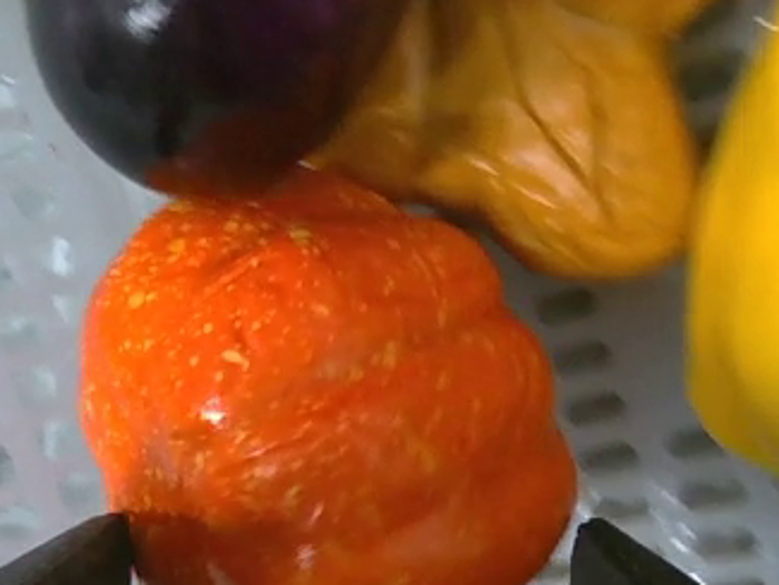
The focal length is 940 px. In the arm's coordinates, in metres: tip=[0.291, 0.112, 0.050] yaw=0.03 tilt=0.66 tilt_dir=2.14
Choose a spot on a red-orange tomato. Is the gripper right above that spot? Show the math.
Red-orange tomato: pixel (312, 454)
Where the gripper would land: (344, 540)
Error right in the picture ≈ 0.010 m (measured parallel to the ground, though from here the point appears left of the landing spot)
Error up in the picture ≈ 0.026 m
Picture right, in the arm's axes = (cos(yaw), sin(yaw)) = (cos(0.03), sin(0.03)) = (1.000, 0.030)
Picture up, in the arm's axes = (-sin(yaw), cos(yaw)) = (-0.030, 1.000)
Move = error right × picture right + error up × picture up = 0.010 × (1.000, 0.030) + 0.026 × (-0.030, 1.000) = (0.009, 0.026) m
Target = tip + move = (0.291, 0.112) + (0.009, 0.026) = (0.300, 0.138) m
Length of the move = √(0.009² + 0.026²) = 0.028 m
Lined up (within 0.02 m)? 0.028 ≥ 0.02, so no
